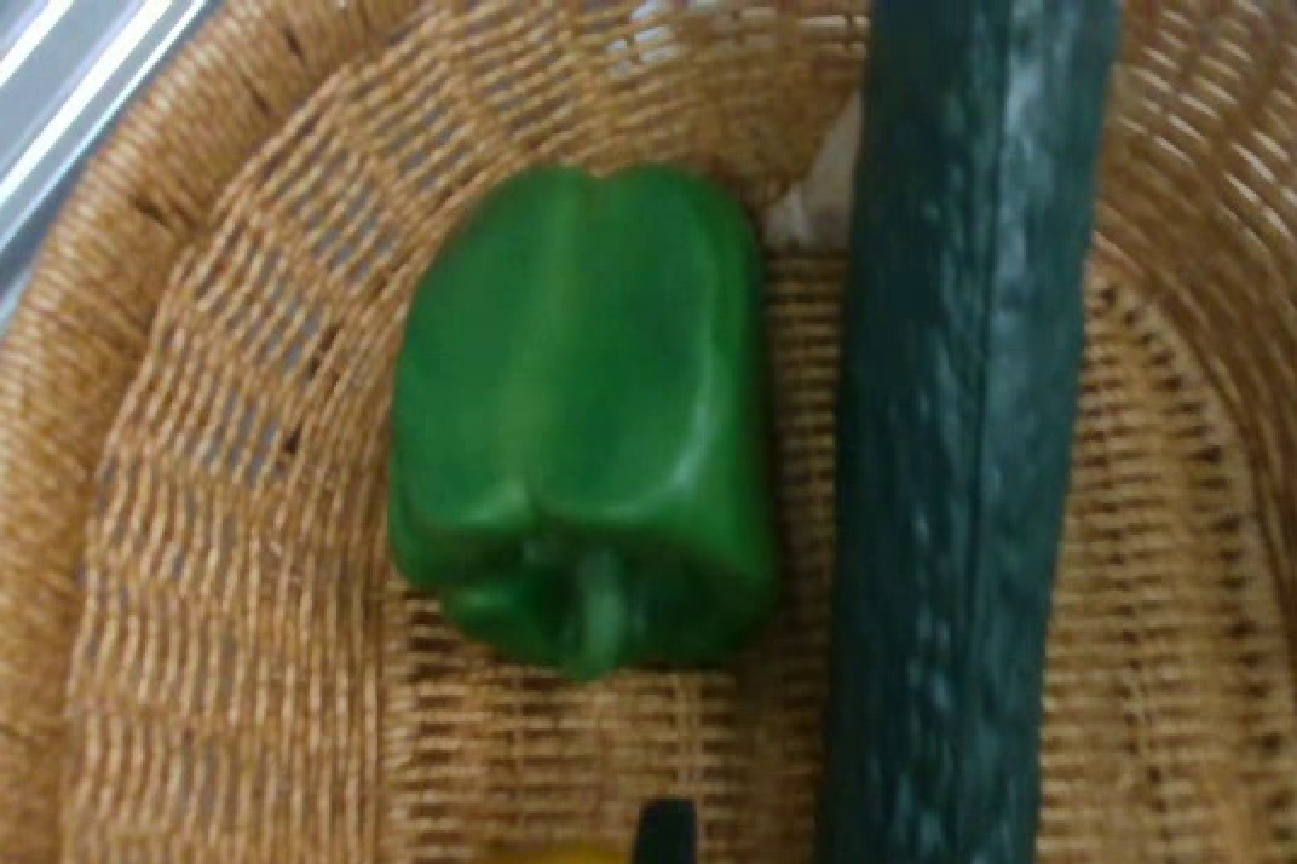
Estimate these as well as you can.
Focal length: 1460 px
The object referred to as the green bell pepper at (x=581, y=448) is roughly 3.5 inches long.
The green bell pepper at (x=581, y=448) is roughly 2.4 inches across.
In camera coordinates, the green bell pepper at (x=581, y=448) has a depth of 9.1 inches.
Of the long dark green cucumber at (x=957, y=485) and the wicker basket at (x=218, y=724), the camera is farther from the wicker basket.
